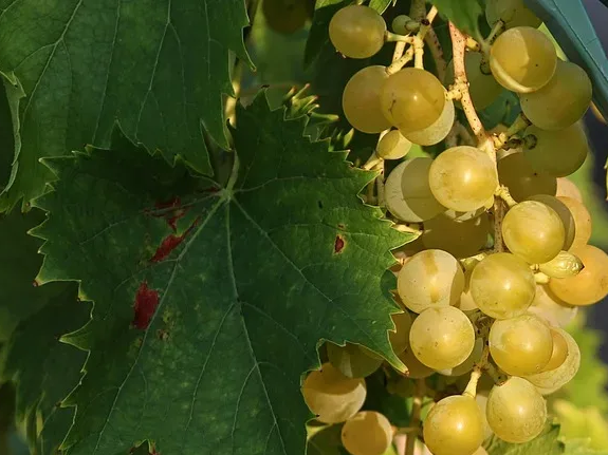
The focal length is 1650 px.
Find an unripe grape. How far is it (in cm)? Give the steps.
Pixel: (463, 178)
Edges: (428, 175), (498, 181)
Apparent size = sqrt((498 - 428)^2 + (181 - 175)^2) = 70 px
Actual size: about 1.5 cm
Distance from the camera = focal length * actual size / apparent size = 1650 * 1.5 / 70 = 35.4 cm
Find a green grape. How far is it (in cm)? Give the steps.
Pixel: (559, 98)
Edges: (531, 122), (588, 75)
Apparent size = sqrt((588 - 531)^2 + (122 - 75)^2) = 74 px
Actual size: about 1.6 cm
Distance from the camera = focal length * actual size / apparent size = 1650 * 1.6 / 74 = 35.7 cm
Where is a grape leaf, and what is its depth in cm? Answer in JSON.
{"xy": [214, 307], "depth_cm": 35.4}
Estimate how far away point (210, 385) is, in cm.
34.9
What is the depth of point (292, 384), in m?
0.344
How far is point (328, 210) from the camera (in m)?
0.351
